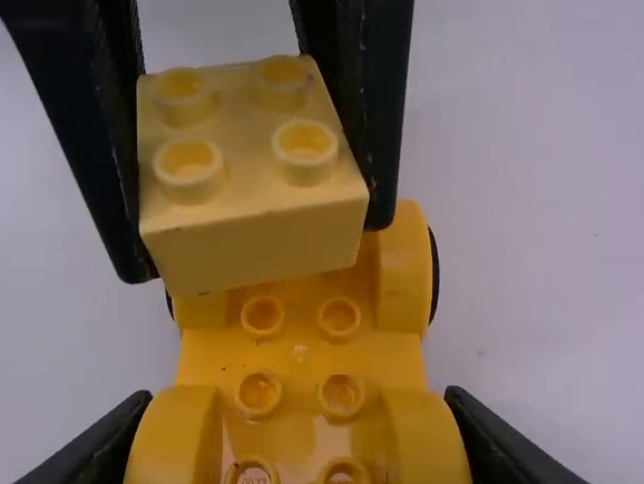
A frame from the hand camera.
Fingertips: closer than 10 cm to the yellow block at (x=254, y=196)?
Yes.
